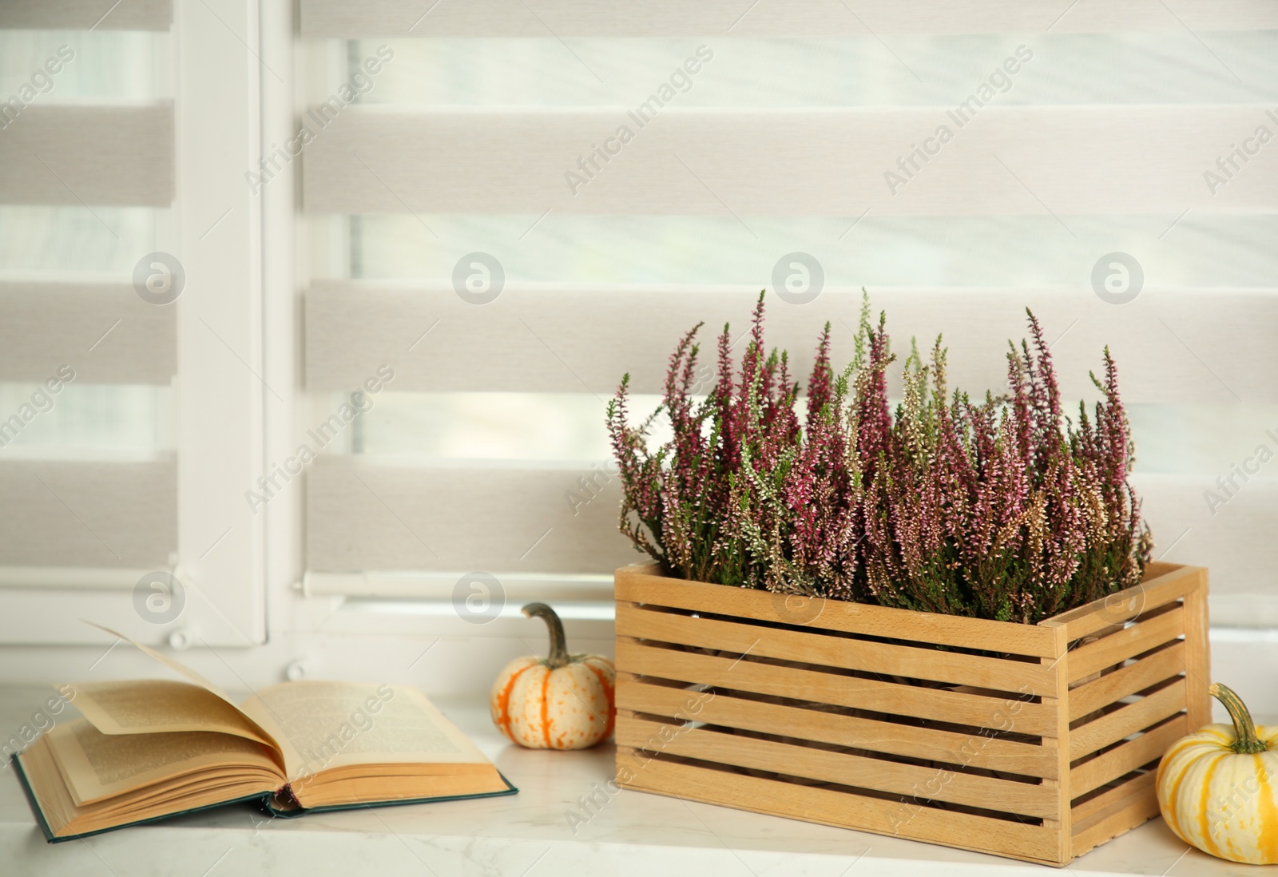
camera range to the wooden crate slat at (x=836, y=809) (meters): 0.842
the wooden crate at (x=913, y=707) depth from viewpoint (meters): 0.813
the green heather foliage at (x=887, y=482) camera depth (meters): 0.845
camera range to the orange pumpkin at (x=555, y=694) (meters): 0.957
